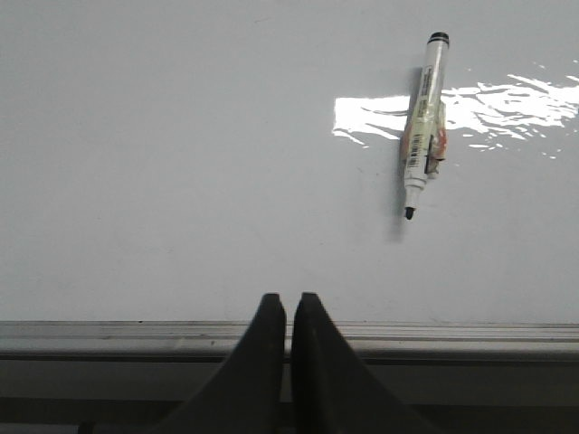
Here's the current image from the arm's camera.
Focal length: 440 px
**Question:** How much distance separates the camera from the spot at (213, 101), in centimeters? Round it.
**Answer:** roughly 34 centimeters

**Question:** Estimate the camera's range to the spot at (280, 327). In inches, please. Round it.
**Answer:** roughly 4 inches

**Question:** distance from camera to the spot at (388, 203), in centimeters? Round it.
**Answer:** roughly 31 centimeters

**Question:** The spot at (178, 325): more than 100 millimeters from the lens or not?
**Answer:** yes

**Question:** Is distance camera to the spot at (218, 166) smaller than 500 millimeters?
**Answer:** yes

